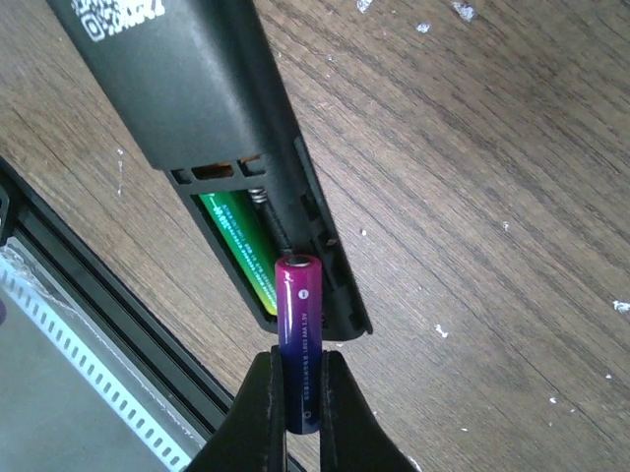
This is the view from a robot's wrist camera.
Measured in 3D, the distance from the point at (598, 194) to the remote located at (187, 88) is 6 inches.
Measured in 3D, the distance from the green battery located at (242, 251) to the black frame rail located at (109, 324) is 11 inches.
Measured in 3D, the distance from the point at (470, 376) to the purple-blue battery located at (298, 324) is 6 inches.
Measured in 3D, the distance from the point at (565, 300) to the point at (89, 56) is 8 inches.
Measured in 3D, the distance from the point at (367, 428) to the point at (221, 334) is 9 inches.
